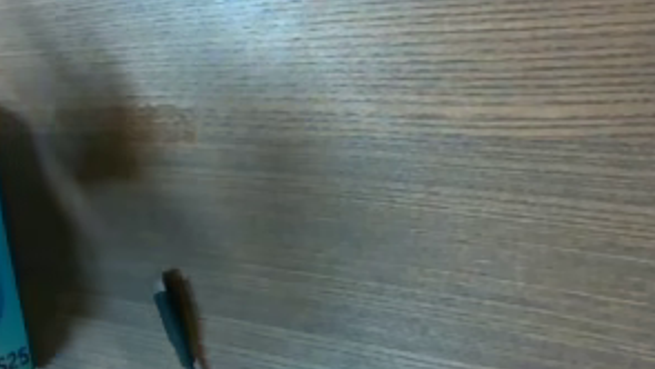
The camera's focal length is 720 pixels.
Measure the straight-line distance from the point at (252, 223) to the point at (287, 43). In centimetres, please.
8 centimetres.
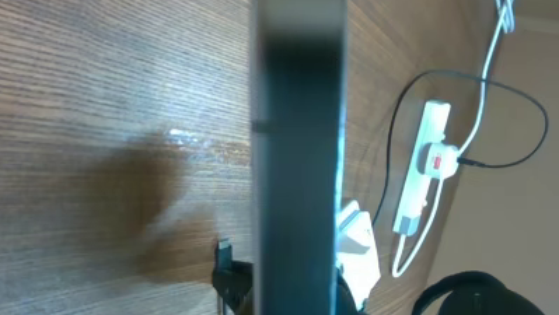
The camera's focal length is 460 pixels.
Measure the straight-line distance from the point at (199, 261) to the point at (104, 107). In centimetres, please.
14 centimetres.
